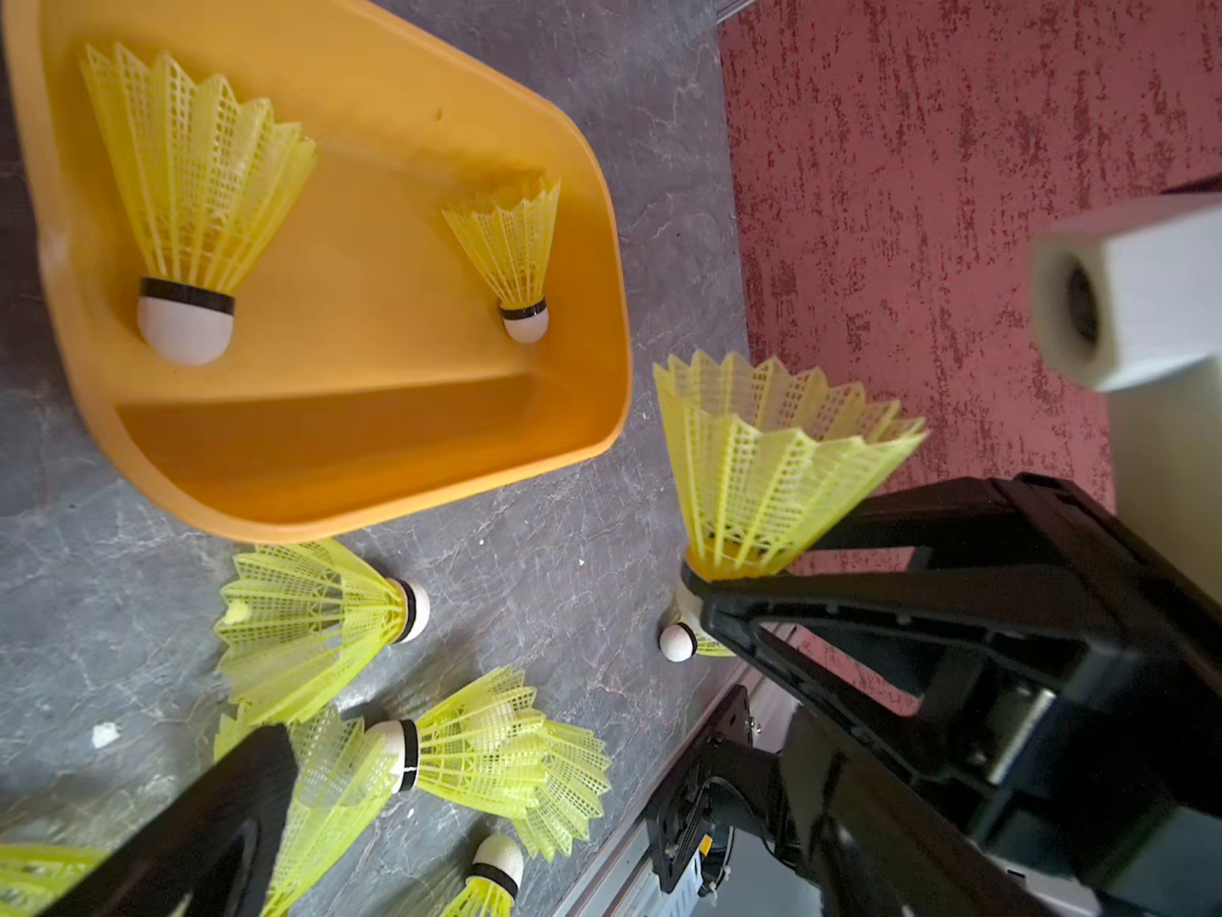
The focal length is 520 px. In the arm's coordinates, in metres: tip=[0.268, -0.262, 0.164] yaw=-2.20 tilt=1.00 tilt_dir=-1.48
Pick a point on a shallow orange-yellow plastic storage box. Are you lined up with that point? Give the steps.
Shallow orange-yellow plastic storage box: pixel (371, 406)
Where the gripper would land if lowered straight down: (233, 633)
Error right in the picture ≈ 0.050 m
Error up in the picture ≈ 0.089 m
Picture right, in the arm's axes = (cos(yaw), sin(yaw)) = (cos(-2.20), sin(-2.20)) = (-0.589, -0.808)
Picture up, in the arm's axes = (-sin(yaw), cos(yaw)) = (0.808, -0.589)
Move = error right × picture right + error up × picture up = 0.050 × (-0.589, -0.808) + 0.089 × (0.808, -0.589) = (0.042, -0.093) m
New position = tip + move = (0.268, -0.262) + (0.042, -0.093) = (0.310, -0.355) m
Length of the move = √(0.042² + (-0.093)²) = 0.102 m
Lined up (within 0.02 m)? 0.102 ≥ 0.02, so no
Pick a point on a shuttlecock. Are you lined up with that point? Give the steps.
Shuttlecock: pixel (213, 170)
Where the gripper would land if lowered straight down: (233, 633)
Error right in the picture ≈ -0.032 m
Error up in the picture ≈ 0.136 m
Picture right, in the arm's axes = (cos(yaw), sin(yaw)) = (cos(-2.20), sin(-2.20)) = (-0.589, -0.808)
Picture up, in the arm's axes = (-sin(yaw), cos(yaw)) = (0.808, -0.589)
Move = error right × picture right + error up × picture up = -0.032 × (-0.589, -0.808) + 0.136 × (0.808, -0.589) = (0.129, -0.054) m
New position = tip + move = (0.268, -0.262) + (0.129, -0.054) = (0.397, -0.316) m
Length of the move = √(0.129² + (-0.054)²) = 0.140 m
Lined up (within 0.02 m)? 0.140 ≥ 0.02, so no
